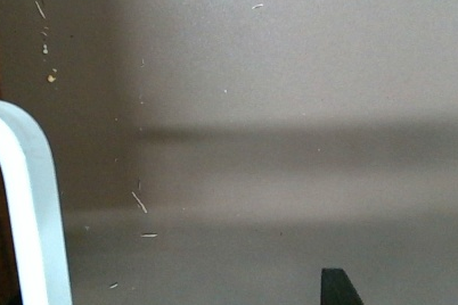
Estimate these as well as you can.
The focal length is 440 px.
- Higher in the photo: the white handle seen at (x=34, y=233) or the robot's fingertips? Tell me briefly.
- The white handle seen at (x=34, y=233) is higher in the photo.
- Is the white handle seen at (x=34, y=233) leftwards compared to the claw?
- Yes.
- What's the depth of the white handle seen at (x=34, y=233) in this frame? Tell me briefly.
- Maybe 11.4 cm.
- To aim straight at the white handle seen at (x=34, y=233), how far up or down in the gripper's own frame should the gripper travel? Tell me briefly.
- 3.5 cm up.
